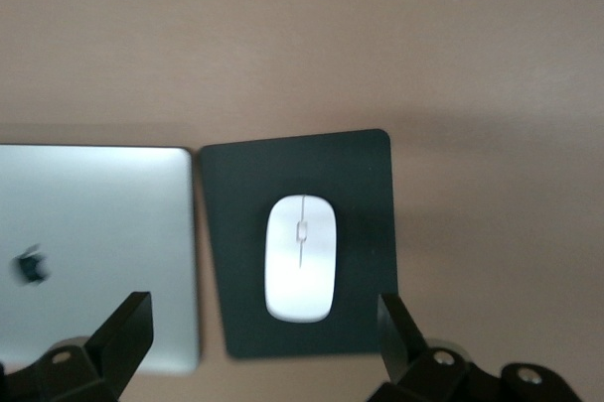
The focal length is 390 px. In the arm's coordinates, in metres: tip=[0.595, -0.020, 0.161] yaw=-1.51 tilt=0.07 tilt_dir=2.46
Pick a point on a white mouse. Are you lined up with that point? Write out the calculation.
White mouse: at (302, 225)
Going straight down, the gripper lands at: (286, 216)
Error right in the picture ~ 0.014 m
Error up in the picture ~ -0.008 m
Picture right, in the arm's axes = (cos(yaw), sin(yaw)) = (cos(-1.51), sin(-1.51)) = (0.061, -0.998)
Picture up, in the arm's axes = (-sin(yaw), cos(yaw)) = (0.998, 0.061)
Move = error right * picture right + error up * picture up = 0.014 * (0.061, -0.998) + (-0.008) * (0.998, 0.061) = (-0.007, -0.014) m
New position = tip + move = (0.595, -0.020) + (-0.007, -0.014) = (0.588, -0.034) m
Distance to move = sqrt((-0.007)**2 + (-0.014)**2) = 0.016 m
Lined up (within 0.02 m)? 0.016 < 0.02, so yes
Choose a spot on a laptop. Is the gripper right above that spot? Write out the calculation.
Laptop: at (77, 227)
Going straight down, the gripper lands at: (286, 216)
Error right in the picture ~ -0.182 m
Error up in the picture ~ -0.010 m
Picture right, in the arm's axes = (cos(yaw), sin(yaw)) = (cos(-1.51), sin(-1.51)) = (0.061, -0.998)
Picture up, in the arm's axes = (-sin(yaw), cos(yaw)) = (0.998, 0.061)
Move = error right * picture right + error up * picture up = -0.182 * (0.061, -0.998) + (-0.010) * (0.998, 0.061) = (-0.021, 0.181) m
New position = tip + move = (0.595, -0.020) + (-0.021, 0.181) = (0.574, 0.161) m
Distance to move = sqrt((-0.021)**2 + 0.181**2) = 0.182 m
Lined up (within 0.02 m)? 0.182 >= 0.02, so no
